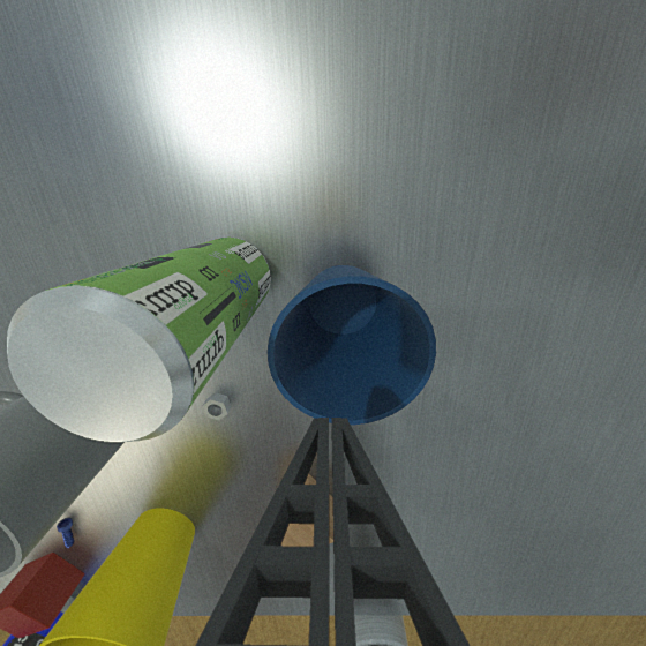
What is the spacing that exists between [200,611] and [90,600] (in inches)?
9.14

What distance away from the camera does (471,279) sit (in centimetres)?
20.3

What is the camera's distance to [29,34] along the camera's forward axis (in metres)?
0.155

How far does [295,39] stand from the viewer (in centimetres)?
15.4

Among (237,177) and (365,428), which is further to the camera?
(365,428)

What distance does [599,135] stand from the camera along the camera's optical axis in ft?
0.553

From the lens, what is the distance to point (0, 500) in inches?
5.66

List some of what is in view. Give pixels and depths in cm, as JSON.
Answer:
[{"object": "block", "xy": [37, 595], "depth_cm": 30.8}, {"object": "nut", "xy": [213, 410], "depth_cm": 24.6}, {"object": "cup", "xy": [351, 347], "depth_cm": 20.0}, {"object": "bolt", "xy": [67, 531], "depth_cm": 30.6}, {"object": "can", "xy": [135, 339], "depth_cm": 7.5}, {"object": "mug", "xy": [39, 475], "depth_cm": 16.1}]

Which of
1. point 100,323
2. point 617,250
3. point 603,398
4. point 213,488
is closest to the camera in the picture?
point 100,323

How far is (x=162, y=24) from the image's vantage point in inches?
6.00

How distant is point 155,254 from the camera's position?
199 mm

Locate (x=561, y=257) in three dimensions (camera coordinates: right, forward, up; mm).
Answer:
(165, 196, 45)

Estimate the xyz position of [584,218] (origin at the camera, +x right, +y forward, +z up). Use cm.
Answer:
(17.2, 18.6, 6.9)

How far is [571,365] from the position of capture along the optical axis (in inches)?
8.99

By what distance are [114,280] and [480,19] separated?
217 mm

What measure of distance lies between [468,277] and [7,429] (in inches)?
12.08

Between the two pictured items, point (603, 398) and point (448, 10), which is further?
point (603, 398)

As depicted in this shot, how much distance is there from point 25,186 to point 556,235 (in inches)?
13.84
